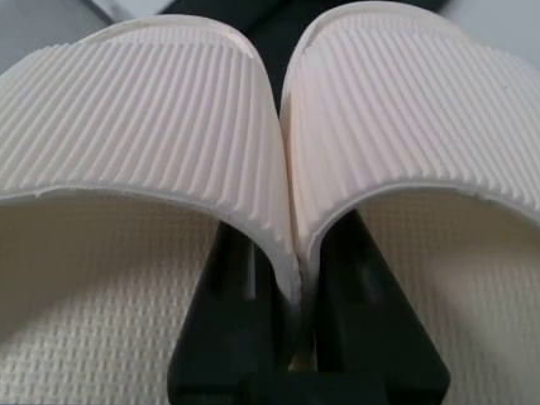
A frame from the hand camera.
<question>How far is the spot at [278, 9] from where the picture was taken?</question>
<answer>15.1 in</answer>
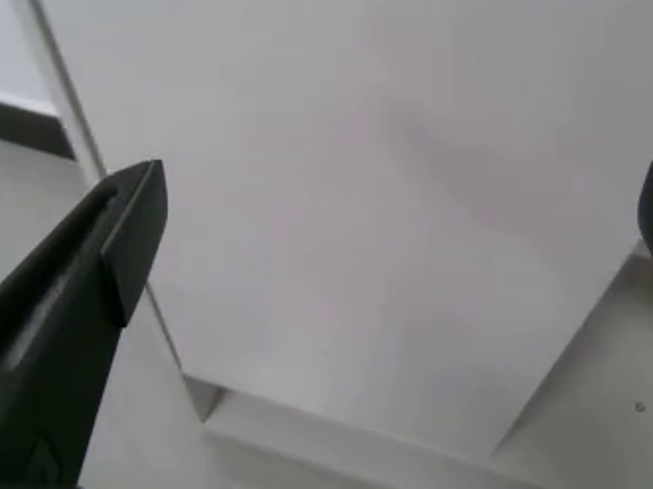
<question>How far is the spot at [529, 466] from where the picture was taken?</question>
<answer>21.3 in</answer>
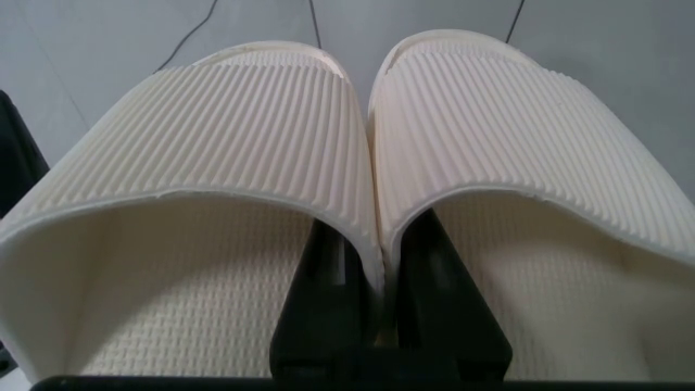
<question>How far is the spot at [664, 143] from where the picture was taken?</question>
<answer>13.4 in</answer>
